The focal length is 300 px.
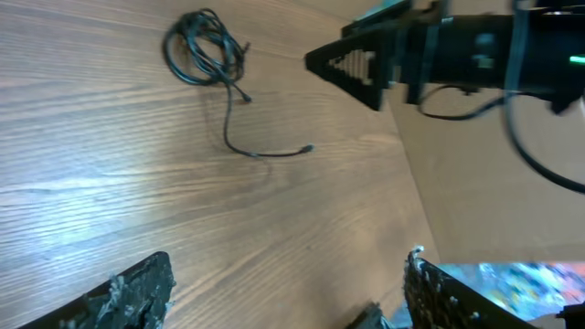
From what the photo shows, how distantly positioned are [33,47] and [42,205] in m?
0.189

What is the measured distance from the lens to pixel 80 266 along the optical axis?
324mm

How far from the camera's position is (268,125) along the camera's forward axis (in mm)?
574

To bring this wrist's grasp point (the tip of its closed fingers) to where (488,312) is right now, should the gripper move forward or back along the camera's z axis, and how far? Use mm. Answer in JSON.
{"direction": "back", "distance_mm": 34}

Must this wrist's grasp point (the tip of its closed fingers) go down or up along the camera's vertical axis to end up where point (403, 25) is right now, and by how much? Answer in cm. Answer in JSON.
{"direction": "up", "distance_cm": 13.6}

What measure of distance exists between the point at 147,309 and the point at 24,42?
1.373 ft

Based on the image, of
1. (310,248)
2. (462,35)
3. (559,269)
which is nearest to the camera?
(462,35)

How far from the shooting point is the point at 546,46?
0.207 meters

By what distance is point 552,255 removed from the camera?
738 mm

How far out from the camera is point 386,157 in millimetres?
861

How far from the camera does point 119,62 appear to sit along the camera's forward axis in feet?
1.350

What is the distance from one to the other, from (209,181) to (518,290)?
2.912 ft

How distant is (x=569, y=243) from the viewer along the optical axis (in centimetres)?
71.5

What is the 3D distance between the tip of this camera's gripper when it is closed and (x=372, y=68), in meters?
0.188

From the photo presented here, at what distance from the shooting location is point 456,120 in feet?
2.781

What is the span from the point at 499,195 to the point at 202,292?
2.607 ft

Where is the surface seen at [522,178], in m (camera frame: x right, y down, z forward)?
(0.592, 0.036, 0.760)

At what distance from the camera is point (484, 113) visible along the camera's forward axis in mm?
799

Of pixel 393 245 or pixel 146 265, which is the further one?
pixel 393 245

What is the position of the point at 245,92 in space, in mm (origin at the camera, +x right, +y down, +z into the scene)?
(-90, -135, 557)

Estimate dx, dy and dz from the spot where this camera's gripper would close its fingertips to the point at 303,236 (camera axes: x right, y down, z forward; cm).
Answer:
(2.1, 10.1, 46.6)

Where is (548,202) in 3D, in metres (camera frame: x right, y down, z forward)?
(0.635, 0.093, 0.730)

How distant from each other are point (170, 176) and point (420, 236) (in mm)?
741

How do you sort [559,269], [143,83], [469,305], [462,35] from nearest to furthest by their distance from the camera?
[469,305]
[462,35]
[143,83]
[559,269]

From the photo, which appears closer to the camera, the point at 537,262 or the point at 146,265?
the point at 146,265

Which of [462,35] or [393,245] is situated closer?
[462,35]

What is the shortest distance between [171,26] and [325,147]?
0.385 meters
